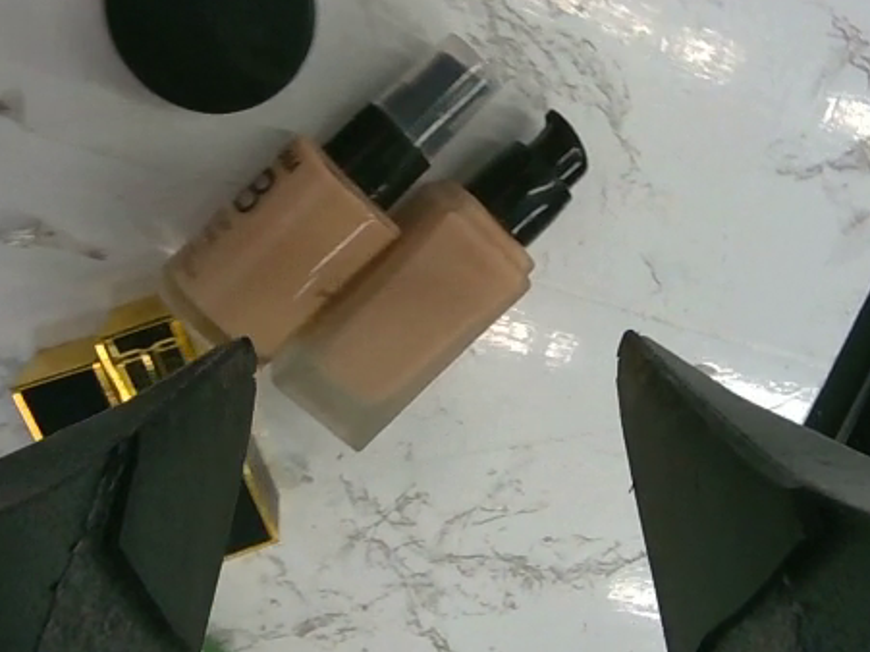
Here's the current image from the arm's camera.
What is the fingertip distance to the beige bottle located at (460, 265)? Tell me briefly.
I'd put it at 4.5 centimeters.
